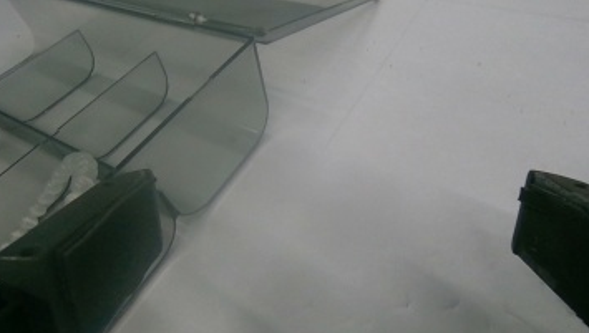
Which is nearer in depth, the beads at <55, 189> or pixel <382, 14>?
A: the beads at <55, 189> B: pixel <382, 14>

A: the beads at <55, 189>

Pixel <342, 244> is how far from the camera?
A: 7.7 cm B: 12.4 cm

B: 12.4 cm

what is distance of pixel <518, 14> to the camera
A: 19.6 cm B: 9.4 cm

A: 19.6 cm

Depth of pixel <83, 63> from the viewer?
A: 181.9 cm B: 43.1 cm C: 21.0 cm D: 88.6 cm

C: 21.0 cm

